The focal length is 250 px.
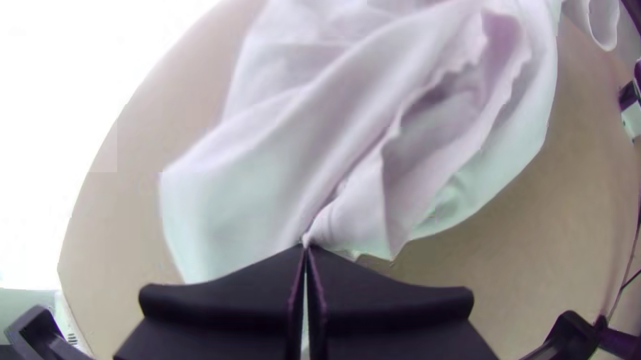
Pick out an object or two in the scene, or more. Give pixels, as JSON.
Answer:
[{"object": "t-shirt", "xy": [243, 174]}]

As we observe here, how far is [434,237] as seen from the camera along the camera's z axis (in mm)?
169

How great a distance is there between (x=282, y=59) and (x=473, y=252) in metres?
0.223

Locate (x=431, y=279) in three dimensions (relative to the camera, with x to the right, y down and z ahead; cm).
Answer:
(8.6, 7.5, 16.2)

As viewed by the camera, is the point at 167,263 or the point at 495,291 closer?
the point at 495,291

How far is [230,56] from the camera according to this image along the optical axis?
0.820ft

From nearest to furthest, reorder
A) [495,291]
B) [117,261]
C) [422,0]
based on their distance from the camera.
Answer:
[495,291], [422,0], [117,261]

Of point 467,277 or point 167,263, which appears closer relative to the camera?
point 467,277

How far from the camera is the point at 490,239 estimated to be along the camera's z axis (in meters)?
0.159

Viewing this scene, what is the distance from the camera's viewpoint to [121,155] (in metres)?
0.260

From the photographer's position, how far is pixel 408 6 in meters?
0.190

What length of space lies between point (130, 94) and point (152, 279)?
0.290m

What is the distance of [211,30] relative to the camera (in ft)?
0.897

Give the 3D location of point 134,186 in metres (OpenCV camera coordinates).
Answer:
(-0.231, 0.006, 0.241)

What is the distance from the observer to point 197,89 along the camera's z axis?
0.815 ft

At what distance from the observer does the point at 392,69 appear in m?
0.145

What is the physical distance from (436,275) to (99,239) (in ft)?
1.380

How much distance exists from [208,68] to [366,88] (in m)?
0.213
